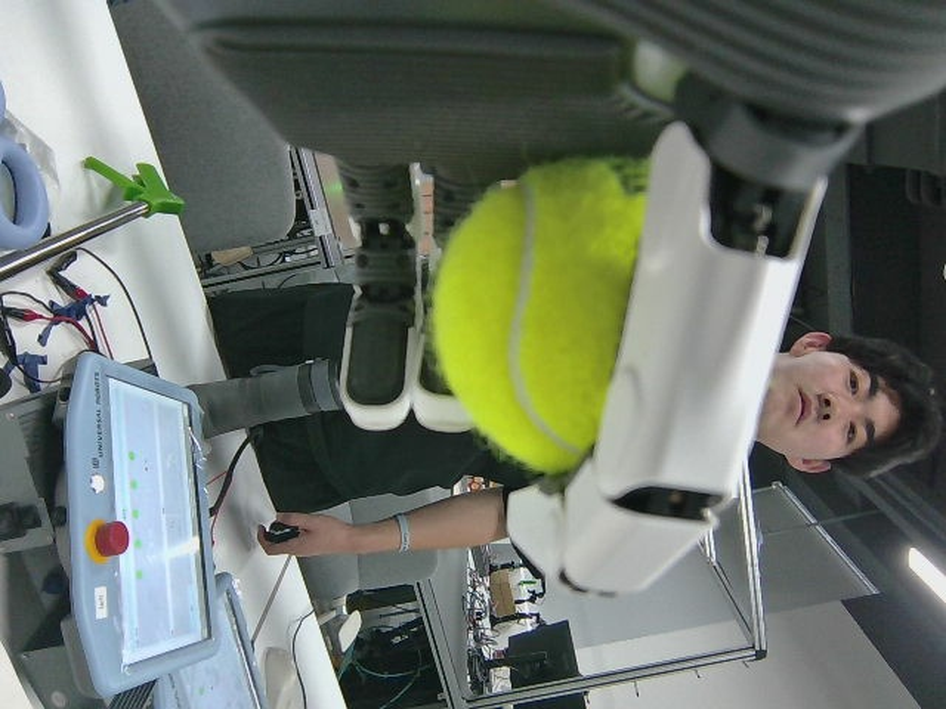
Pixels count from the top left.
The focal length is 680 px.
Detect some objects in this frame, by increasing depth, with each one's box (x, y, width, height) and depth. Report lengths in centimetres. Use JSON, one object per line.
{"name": "metal rod", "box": [0, 201, 149, 80], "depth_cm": 56.4}
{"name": "green plastic clamp", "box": [83, 157, 102, 60], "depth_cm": 90.8}
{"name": "grey office chair", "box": [111, 0, 185, 254], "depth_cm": 127.3}

